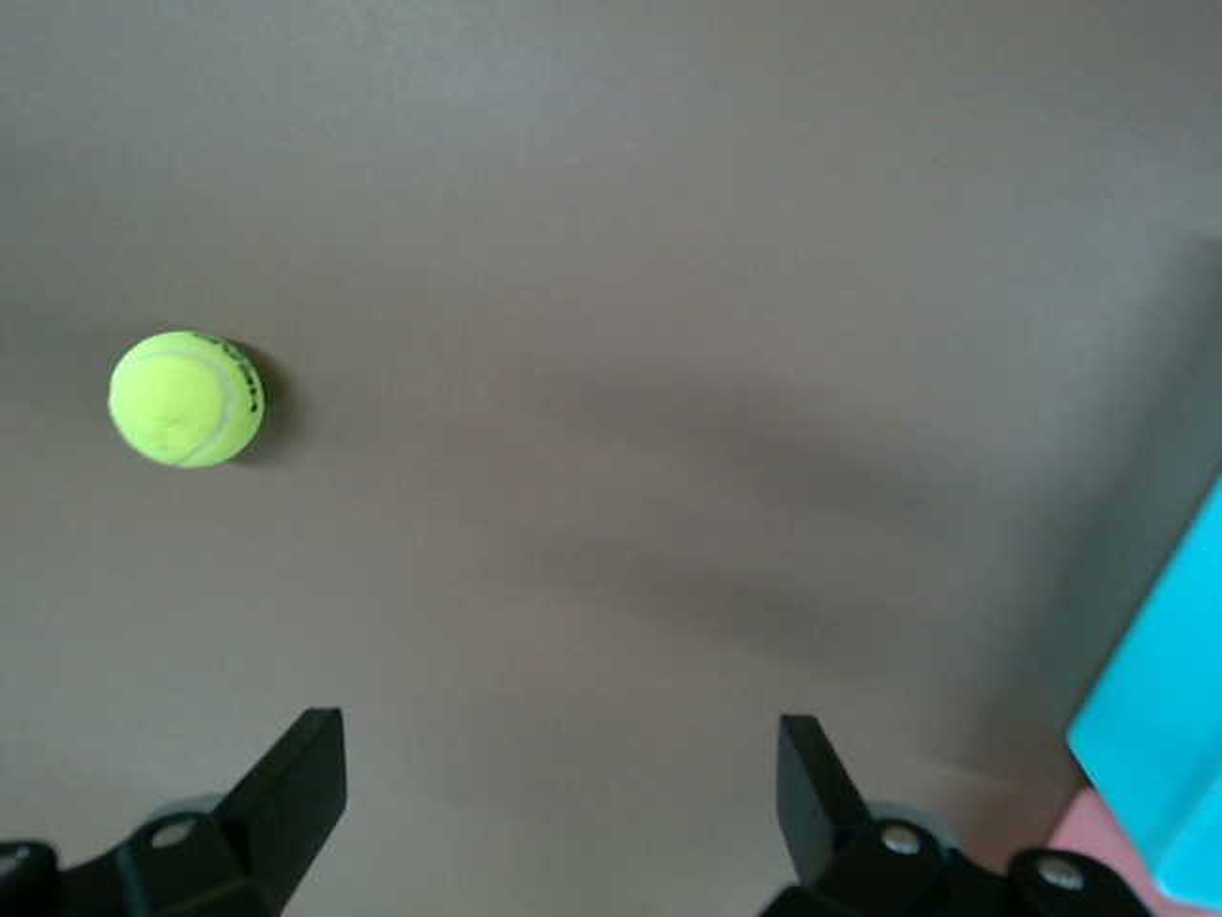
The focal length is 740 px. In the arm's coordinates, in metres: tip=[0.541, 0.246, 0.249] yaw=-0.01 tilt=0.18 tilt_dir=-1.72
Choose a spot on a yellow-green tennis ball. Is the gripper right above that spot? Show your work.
Yellow-green tennis ball: at (184, 386)
Going straight down, the gripper lands at: (601, 433)
Error right in the picture ≈ -0.201 m
Error up in the picture ≈ 0.037 m
Picture right, in the arm's axes = (cos(yaw), sin(yaw)) = (cos(-0.01), sin(-0.01)) = (1.000, -0.010)
Picture up, in the arm's axes = (-sin(yaw), cos(yaw)) = (0.010, 1.000)
Move = error right × picture right + error up × picture up = -0.201 × (1.000, -0.010) + 0.037 × (0.010, 1.000) = (-0.201, 0.039) m
Goal = tip + move = (0.541, 0.246) + (-0.201, 0.039) = (0.340, 0.285) m
Length of the move = √((-0.201)² + 0.039²) = 0.205 m
Lined up (within 0.02 m)? 0.205 ≥ 0.02, so no
